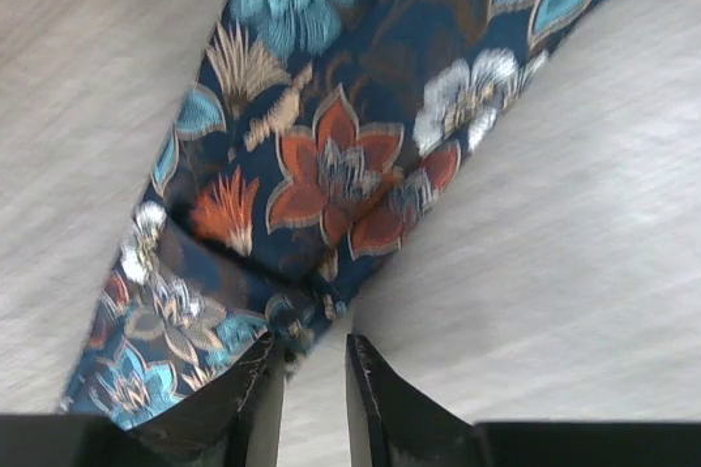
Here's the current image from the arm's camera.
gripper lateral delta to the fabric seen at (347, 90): 0.008 meters right
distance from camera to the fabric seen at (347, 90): 0.111 meters
